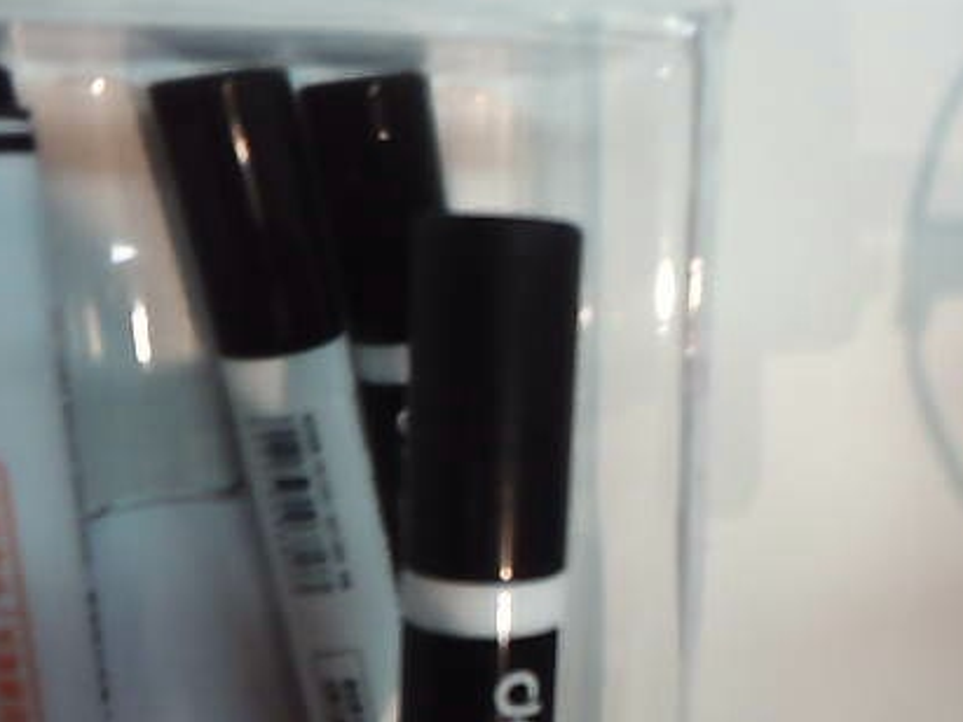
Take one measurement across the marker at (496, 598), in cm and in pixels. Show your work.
Real size: about 1.3 cm
Edges: (401, 595), (565, 601)
Size in the image = sqrt((565 - 401)^2 + (601 - 595)^2) = 164 px
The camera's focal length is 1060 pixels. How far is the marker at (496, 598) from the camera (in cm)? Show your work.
Depth = focal length * real size / size in the image = 1060 * 1.3 / 164 = 8.4 cm
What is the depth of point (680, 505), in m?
0.184
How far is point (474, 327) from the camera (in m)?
0.082
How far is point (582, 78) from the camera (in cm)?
15.5
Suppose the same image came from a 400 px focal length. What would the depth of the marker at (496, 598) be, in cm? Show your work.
Depth = focal length * real size / size in the image = 400 * 1.3 / 164 = 3.2 cm
